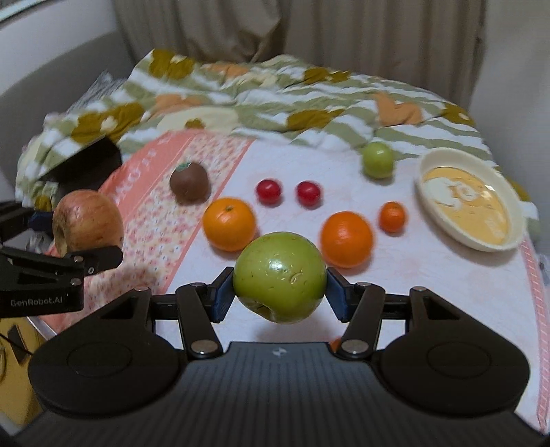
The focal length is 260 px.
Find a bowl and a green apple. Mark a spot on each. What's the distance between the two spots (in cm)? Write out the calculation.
Bowl: at (484, 218), depth ~ 28.6 cm
Green apple: at (279, 275), depth ~ 11.4 cm
Difference across the image ~ 30.0 cm
Depth difference = 28.6 - 11.4 = 17.2 cm
Distance = sqrt(difference across the image**2 + depth difference**2) = sqrt(30.0**2 + 17.2**2) = 34.6 cm
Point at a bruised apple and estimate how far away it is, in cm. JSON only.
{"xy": [86, 218], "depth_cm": 14.4}
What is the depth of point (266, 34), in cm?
108.0
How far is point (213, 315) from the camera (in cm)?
9.7
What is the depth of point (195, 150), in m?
0.406
